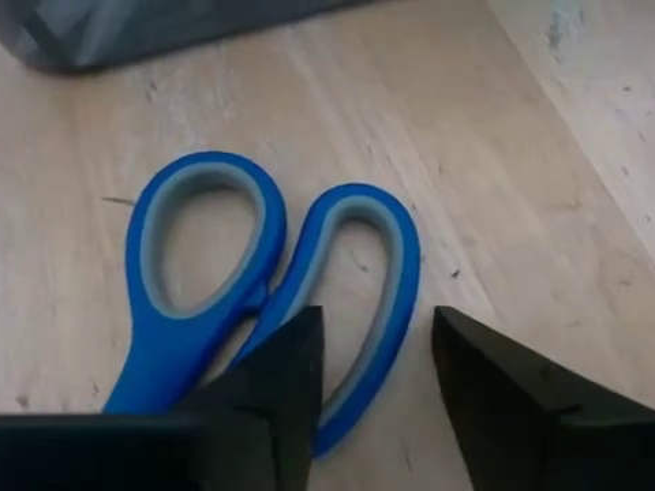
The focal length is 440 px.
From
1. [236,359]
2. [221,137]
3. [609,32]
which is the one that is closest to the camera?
[236,359]

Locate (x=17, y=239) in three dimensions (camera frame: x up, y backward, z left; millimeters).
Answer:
(1, -104, 73)

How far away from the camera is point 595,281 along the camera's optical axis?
0.357 ft

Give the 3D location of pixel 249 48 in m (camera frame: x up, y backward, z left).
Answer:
(0.056, -0.126, 0.022)

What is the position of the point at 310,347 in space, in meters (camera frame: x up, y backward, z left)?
(-0.019, -0.083, 0.003)

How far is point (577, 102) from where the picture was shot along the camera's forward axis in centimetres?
12.6

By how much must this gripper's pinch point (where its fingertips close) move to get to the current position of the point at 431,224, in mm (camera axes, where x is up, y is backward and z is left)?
(24, -2, -14)

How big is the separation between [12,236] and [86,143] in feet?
0.091

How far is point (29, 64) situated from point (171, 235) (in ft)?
0.216

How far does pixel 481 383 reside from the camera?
0.077 meters

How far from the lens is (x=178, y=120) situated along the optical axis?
113 millimetres

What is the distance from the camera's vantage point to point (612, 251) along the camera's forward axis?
0.367 feet

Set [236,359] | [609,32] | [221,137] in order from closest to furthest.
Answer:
1. [236,359]
2. [221,137]
3. [609,32]

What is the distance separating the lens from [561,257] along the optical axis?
111mm

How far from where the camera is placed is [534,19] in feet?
0.443

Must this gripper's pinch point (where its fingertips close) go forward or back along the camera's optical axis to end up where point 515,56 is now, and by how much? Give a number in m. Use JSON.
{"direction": "forward", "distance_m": 0.021}

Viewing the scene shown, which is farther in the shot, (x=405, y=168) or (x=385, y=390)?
(x=405, y=168)

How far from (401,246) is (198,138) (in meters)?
0.058

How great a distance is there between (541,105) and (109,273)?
0.401ft

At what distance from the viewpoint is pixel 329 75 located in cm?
12.4

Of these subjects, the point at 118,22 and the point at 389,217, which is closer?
the point at 389,217

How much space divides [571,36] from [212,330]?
0.444 feet

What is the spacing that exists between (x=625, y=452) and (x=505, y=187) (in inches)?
3.24

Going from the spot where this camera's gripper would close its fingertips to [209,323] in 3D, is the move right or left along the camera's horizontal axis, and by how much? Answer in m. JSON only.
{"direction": "left", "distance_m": 0.037}

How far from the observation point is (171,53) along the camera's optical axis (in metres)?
0.124

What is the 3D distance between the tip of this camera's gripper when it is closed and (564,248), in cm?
5.2

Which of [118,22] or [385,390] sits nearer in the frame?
[385,390]
